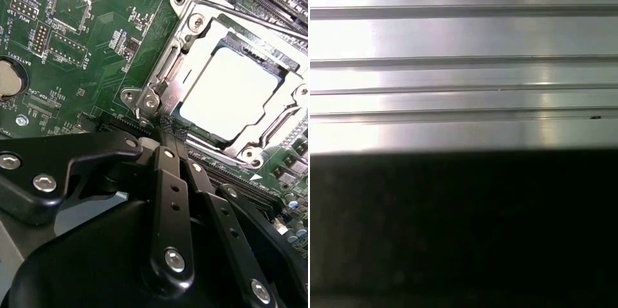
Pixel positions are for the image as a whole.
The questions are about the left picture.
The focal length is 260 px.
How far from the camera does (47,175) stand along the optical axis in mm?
74

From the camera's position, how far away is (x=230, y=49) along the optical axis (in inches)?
4.93

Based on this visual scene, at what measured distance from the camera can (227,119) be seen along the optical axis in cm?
14.5

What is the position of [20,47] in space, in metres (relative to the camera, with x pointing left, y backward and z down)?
(0.072, -0.134, -0.057)

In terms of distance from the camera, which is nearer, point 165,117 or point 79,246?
point 79,246

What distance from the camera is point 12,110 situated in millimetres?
154

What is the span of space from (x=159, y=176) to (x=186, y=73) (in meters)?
0.07

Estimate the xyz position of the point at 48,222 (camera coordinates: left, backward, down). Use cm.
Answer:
(3.0, -7.1, 2.0)

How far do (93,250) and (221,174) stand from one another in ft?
0.41

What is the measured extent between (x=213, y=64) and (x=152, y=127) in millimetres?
50

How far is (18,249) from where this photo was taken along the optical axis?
0.06 meters

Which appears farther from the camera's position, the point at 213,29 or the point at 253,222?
the point at 213,29

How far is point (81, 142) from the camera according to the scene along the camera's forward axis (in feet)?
0.31

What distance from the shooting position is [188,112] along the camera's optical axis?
14.4cm

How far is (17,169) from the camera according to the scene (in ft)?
0.23

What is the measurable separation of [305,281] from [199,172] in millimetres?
57

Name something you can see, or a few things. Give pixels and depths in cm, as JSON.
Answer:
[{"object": "green motherboard", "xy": [85, 70], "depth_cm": 14.0}, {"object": "cpu cover", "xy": [200, 38], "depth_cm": 12.4}]
